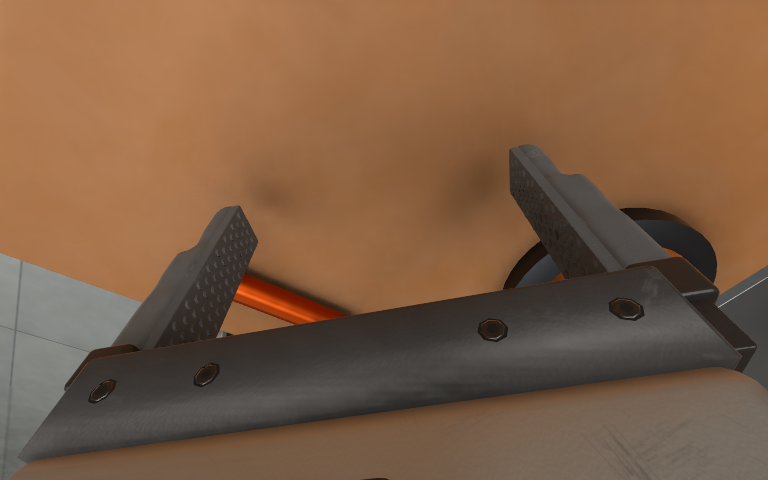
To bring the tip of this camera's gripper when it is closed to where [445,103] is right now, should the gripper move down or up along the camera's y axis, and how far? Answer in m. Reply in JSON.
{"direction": "up", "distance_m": 0.039}

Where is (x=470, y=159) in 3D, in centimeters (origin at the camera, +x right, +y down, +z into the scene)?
(3.9, -3.6, 16.4)

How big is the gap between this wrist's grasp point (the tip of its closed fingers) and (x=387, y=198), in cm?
2.4

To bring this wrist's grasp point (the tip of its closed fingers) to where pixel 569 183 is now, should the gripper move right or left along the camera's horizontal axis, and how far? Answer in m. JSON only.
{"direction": "right", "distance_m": 0.060}

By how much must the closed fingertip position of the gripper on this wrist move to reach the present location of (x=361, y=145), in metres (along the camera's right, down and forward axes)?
(-0.006, -0.024, 0.007)

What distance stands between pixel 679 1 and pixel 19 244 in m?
0.311

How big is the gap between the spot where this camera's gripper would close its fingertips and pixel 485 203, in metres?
0.060

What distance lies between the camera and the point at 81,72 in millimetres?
139

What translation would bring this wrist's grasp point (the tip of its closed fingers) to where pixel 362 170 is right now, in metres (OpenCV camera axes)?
(-0.006, -0.014, 0.014)

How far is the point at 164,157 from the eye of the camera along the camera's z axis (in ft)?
0.526

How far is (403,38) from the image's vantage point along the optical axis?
13.5 centimetres

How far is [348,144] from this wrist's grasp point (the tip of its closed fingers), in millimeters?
28

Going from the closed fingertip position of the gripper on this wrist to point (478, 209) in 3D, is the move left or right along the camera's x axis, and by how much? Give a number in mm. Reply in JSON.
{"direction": "right", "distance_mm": 51}

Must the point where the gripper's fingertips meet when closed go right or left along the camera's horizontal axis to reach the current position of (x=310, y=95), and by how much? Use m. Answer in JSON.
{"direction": "left", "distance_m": 0.026}

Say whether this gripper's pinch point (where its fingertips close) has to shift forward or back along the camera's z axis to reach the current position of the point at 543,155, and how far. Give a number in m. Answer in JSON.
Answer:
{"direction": "back", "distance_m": 0.023}

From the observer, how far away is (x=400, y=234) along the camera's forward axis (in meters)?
0.187

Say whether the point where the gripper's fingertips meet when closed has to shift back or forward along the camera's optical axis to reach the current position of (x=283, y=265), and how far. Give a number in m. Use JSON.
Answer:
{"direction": "forward", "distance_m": 0.046}

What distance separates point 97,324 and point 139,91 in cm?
166.5

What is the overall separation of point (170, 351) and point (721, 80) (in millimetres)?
212

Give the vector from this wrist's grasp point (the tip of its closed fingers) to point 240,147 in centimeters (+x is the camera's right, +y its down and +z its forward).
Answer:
(-5.9, -2.3, 0.7)
